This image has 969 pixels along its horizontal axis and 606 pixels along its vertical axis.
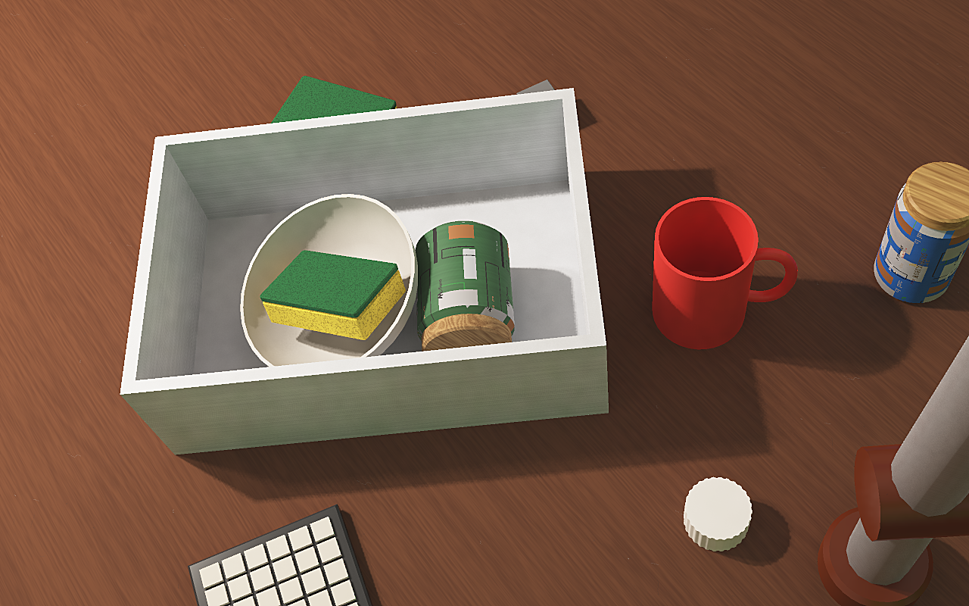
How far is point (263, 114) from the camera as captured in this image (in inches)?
44.98

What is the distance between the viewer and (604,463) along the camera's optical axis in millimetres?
898

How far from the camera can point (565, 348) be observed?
82.1 centimetres

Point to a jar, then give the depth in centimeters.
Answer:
(925,234), 85.4 centimeters

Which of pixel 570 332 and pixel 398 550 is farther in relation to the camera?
pixel 570 332

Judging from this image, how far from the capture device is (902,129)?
1.038 m

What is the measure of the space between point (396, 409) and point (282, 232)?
0.691ft

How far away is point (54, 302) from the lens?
3.434ft

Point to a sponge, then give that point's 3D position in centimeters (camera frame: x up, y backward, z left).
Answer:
[334,294], at (0.7, -92.2, 12.8)

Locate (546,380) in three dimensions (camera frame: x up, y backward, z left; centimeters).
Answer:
(-6.2, -86.3, -5.0)

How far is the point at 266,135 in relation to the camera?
3.184ft

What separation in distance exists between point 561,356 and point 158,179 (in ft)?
1.302

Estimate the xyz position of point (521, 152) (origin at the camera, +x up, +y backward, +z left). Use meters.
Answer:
(0.140, -1.009, -0.035)

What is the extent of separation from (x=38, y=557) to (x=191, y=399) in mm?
206

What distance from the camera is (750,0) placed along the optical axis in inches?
45.15

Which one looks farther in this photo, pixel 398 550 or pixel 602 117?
pixel 602 117

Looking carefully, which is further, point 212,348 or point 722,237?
point 212,348

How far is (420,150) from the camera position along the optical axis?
99.9cm

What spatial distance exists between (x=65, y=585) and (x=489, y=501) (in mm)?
358
